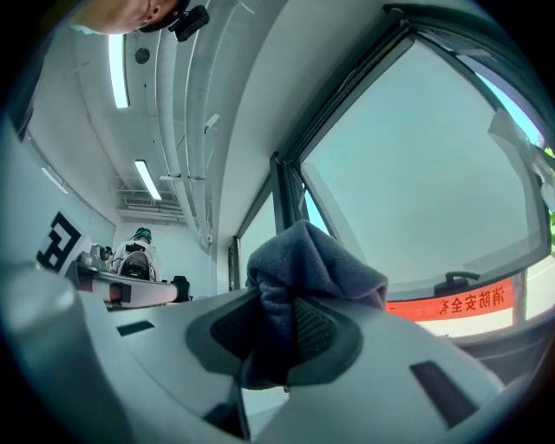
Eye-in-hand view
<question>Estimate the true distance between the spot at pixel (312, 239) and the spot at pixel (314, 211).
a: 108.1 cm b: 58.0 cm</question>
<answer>b: 58.0 cm</answer>
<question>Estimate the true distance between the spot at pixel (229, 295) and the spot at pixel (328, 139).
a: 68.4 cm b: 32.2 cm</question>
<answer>a: 68.4 cm</answer>
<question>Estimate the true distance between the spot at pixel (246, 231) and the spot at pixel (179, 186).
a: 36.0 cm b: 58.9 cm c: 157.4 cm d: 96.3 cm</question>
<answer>d: 96.3 cm</answer>
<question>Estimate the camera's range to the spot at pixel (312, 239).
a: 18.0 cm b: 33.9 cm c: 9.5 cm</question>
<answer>c: 9.5 cm</answer>
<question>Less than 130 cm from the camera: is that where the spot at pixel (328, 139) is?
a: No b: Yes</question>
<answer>b: Yes</answer>
